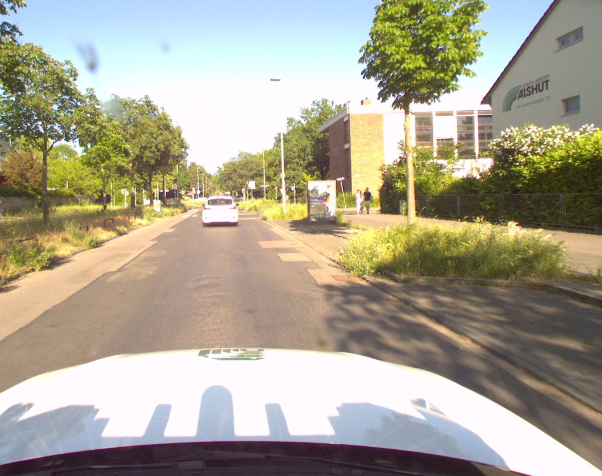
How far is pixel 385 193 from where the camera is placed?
2448 centimetres

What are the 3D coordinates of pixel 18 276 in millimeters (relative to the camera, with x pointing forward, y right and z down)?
(7816, -6019, 843)

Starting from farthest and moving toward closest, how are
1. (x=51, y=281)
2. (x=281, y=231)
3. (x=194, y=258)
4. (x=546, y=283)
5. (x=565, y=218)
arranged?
(x=281, y=231) → (x=565, y=218) → (x=194, y=258) → (x=51, y=281) → (x=546, y=283)

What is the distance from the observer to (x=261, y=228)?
58.9 feet

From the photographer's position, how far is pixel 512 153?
591 inches

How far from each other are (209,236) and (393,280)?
28.5 ft

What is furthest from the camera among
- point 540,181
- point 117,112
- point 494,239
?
point 117,112

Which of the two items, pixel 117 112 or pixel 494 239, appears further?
pixel 117 112

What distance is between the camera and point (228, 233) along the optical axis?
15.9m

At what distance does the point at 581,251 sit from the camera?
30.1 feet

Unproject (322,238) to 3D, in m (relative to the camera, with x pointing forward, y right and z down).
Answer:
(13.99, 0.59, -0.04)

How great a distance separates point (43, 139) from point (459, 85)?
606 inches

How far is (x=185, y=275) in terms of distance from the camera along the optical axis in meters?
7.65

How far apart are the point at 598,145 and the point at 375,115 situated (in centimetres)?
3261

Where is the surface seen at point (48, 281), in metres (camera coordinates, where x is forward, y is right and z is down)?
(7.27, -4.94, 0.88)

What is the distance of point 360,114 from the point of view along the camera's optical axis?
42.5 m

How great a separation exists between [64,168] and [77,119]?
38.2 metres

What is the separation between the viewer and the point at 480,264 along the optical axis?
7292mm

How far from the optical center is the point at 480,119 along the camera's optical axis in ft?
148

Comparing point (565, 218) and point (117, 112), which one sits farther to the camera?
point (117, 112)

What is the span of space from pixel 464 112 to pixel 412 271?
4206 centimetres

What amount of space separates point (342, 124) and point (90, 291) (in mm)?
41469

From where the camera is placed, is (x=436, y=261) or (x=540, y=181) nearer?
(x=436, y=261)
